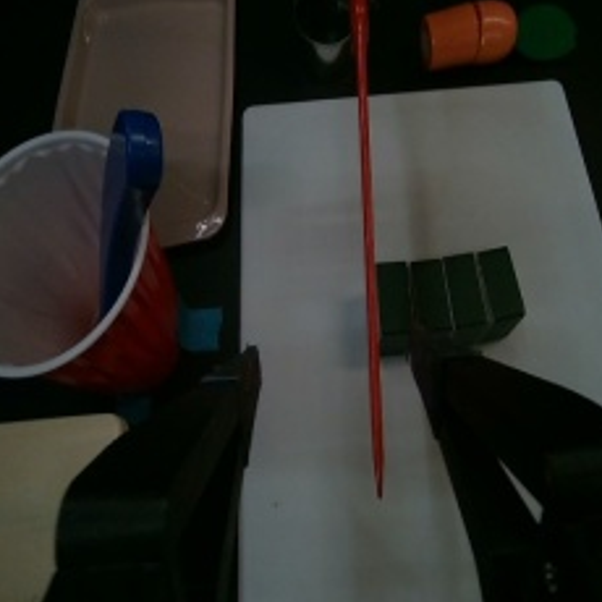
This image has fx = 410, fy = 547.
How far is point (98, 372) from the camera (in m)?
0.20
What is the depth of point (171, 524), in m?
0.07
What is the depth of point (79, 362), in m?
0.18
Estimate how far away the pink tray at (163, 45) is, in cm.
35.0
